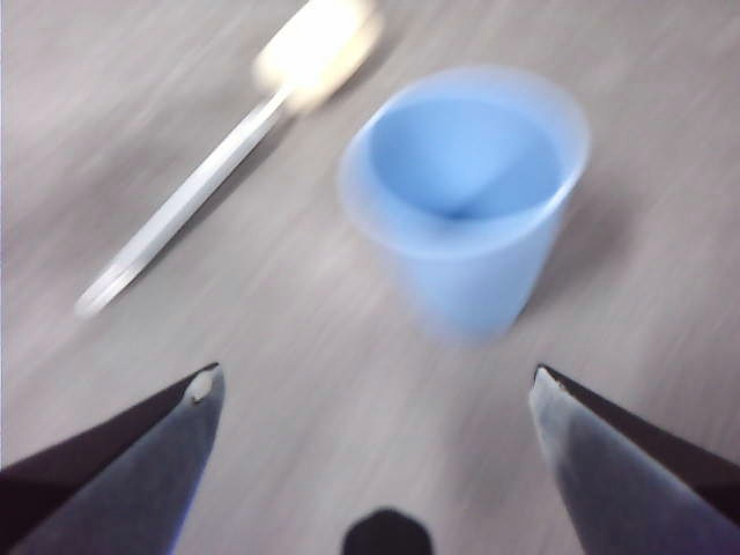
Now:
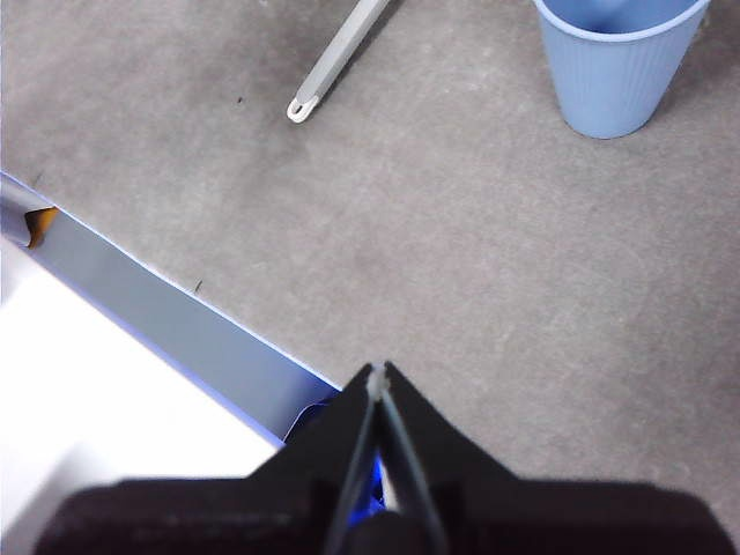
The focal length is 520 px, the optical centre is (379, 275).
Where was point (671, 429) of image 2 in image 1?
out of view
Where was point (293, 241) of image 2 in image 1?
hidden
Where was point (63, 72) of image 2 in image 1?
out of view
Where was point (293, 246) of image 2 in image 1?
hidden
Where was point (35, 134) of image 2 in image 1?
out of view
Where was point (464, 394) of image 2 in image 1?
out of view
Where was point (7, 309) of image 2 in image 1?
out of view
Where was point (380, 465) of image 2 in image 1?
on the gripper
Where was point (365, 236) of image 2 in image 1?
hidden
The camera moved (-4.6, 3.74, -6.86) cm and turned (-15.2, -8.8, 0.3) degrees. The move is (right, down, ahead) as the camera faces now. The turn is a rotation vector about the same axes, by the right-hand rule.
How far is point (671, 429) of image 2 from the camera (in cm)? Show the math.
In image 1: out of view, so can't triangulate
Depth by eye ≈ 26.7 cm
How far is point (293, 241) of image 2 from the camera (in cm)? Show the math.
In image 1: hidden, so can't triangulate
Depth by eye ≈ 37.0 cm
